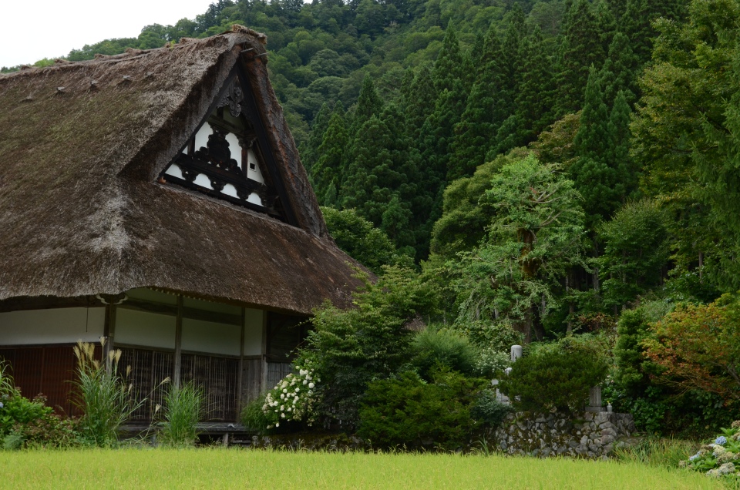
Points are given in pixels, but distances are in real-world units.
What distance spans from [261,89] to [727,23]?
1196 centimetres

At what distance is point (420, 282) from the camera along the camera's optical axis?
1190 cm

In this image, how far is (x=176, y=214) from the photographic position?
472 inches

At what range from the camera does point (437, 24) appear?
5647 centimetres

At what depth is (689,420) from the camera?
11.4 meters

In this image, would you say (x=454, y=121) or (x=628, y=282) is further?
(x=454, y=121)

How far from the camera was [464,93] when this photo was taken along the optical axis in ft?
128

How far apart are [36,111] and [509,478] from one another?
1208cm

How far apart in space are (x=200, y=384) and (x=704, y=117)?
454 inches

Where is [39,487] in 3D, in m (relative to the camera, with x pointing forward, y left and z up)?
(5.44, 2.40, -1.76)

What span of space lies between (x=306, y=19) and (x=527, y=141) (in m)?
29.0

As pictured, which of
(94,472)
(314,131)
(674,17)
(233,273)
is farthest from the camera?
(314,131)

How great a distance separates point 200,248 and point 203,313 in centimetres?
173

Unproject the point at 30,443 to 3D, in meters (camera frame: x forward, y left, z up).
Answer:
(8.89, 4.03, -2.36)

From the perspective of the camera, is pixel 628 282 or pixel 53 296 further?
pixel 628 282

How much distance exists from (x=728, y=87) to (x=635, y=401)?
27.4 feet

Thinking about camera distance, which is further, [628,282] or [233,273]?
[628,282]

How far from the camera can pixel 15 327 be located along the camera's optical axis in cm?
1194

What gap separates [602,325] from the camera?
89.0 feet

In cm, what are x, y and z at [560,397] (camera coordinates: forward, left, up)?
(1006, -255, -205)

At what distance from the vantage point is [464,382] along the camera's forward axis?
1073 cm

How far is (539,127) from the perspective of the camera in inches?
1382

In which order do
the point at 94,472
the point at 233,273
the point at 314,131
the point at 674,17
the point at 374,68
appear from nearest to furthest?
1. the point at 94,472
2. the point at 233,273
3. the point at 674,17
4. the point at 314,131
5. the point at 374,68
